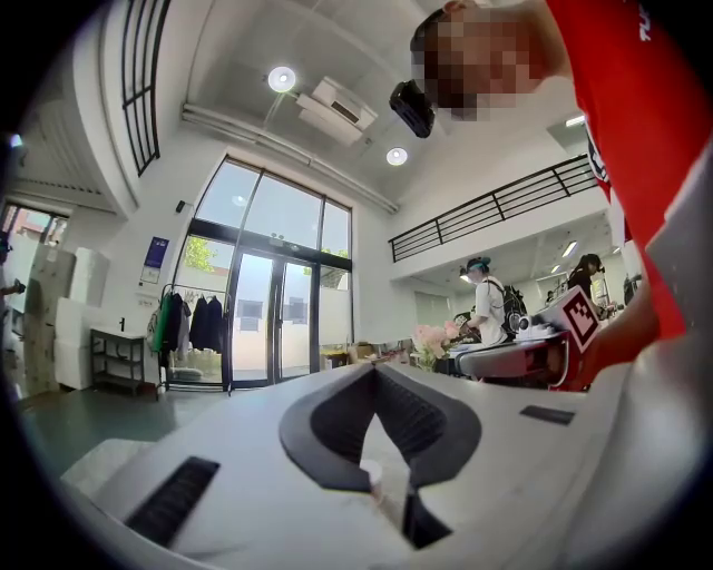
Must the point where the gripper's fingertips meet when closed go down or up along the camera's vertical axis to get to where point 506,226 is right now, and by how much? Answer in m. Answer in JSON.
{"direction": "up", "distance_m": 1.064}

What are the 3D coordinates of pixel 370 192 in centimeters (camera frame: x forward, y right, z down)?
(432.6, 13.3, -244.0)

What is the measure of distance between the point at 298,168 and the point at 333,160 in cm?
112.4

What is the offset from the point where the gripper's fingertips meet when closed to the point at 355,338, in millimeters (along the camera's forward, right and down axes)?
(3464, -219, 1247)

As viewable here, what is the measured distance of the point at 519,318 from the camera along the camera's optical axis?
935 mm

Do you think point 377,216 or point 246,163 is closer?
point 246,163

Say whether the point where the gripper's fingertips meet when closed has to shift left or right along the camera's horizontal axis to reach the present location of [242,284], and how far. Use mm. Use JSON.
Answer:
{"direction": "left", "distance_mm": 2067}

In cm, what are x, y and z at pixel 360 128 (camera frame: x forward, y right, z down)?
(289.6, -11.3, -328.2)

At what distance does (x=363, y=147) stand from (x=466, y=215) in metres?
3.208

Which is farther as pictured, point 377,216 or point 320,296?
point 377,216

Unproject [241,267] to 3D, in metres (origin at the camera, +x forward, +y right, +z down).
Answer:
(2.480, -2.120, -0.212)

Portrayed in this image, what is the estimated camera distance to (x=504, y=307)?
3.446 ft

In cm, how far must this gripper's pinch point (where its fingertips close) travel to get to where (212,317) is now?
265.2

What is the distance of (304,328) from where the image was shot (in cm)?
298.6

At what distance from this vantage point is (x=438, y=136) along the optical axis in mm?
3602

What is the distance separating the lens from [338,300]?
365.9 cm

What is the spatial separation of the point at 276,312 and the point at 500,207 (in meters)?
4.820

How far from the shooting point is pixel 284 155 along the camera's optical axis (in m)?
2.955

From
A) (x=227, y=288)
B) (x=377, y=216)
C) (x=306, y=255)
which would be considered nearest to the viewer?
(x=227, y=288)

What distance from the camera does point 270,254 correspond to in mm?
2847

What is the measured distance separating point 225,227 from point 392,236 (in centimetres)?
421.7

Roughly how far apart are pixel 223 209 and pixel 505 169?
5713 millimetres

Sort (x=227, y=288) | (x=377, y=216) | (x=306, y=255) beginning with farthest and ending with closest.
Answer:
(x=377, y=216) > (x=306, y=255) > (x=227, y=288)

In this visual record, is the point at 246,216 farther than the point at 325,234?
No

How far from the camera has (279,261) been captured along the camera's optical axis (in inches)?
116.60

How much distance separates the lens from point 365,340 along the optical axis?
355.3 centimetres

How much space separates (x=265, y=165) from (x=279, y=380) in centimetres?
424.0
